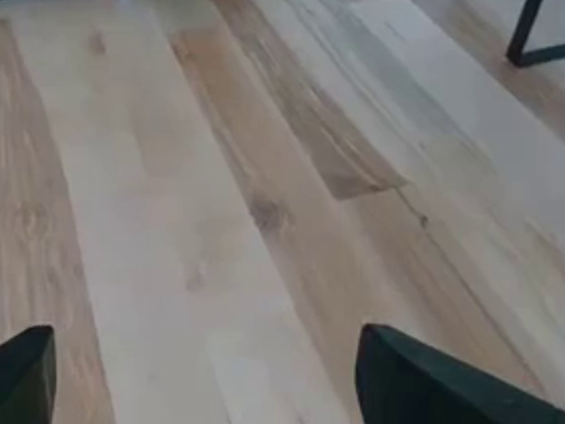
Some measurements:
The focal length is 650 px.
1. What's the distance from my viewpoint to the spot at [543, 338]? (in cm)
Approx. 29.3 cm.
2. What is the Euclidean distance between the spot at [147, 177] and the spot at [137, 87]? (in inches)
Approx. 3.4 in.
